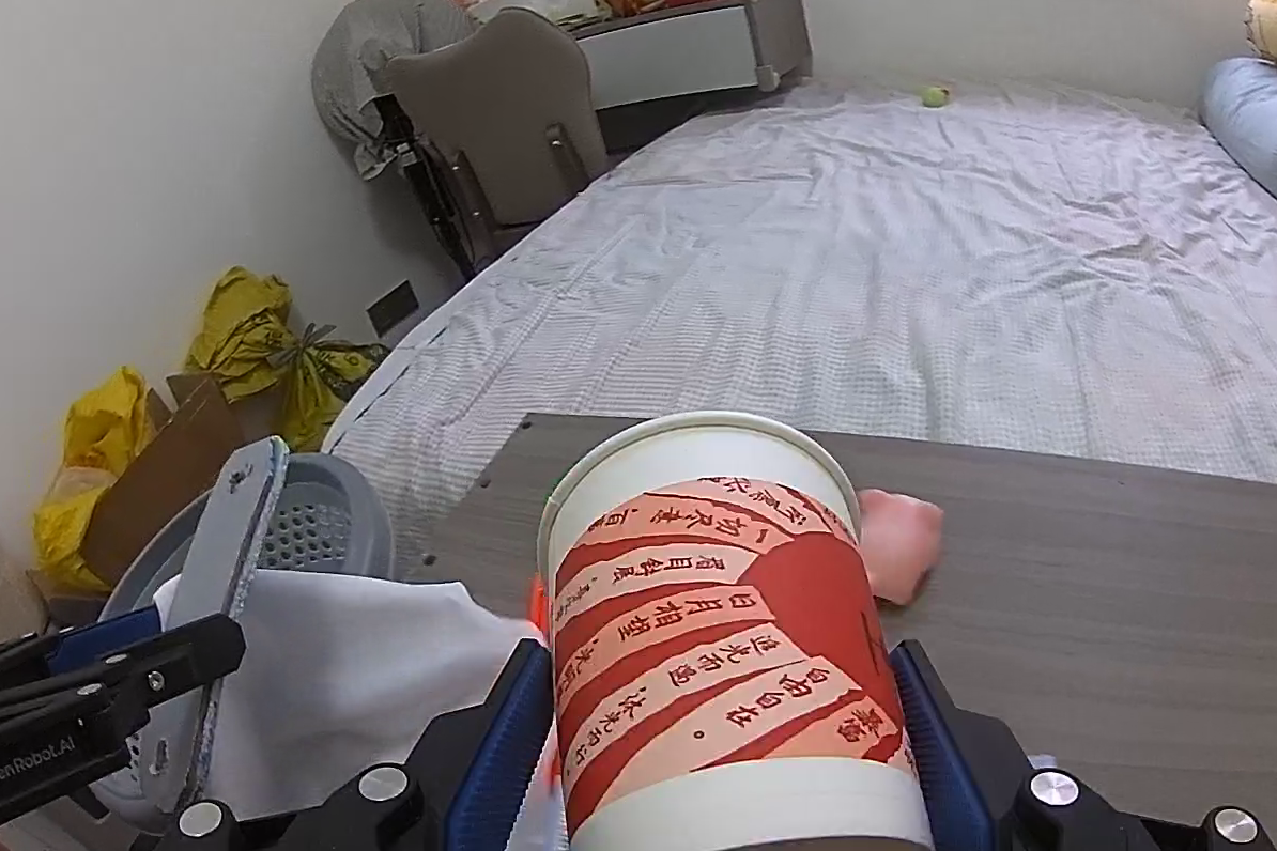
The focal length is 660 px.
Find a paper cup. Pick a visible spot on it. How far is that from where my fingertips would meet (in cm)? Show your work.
Where the fingertips would meet: pixel (722, 686), depth ≈ 12.9 cm
Paper cup: pixel (726, 696), depth ≈ 8.4 cm
Forward = object depth - fingertip depth = 8.4 - 12.9 = -4.5 cm
Right of the fingertips ≈ 0.0 cm
Down from the fingertips ≈ -1.1 cm
Total distance = √(forward² + right² + down²) = √((-4.5)² + 0.0² + (-1.1)²) = 4.6 cm
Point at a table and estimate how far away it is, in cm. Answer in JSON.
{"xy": [1197, 632], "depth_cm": 20.3}
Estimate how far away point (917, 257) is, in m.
0.636
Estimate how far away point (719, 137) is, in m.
1.101
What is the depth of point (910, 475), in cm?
29.2
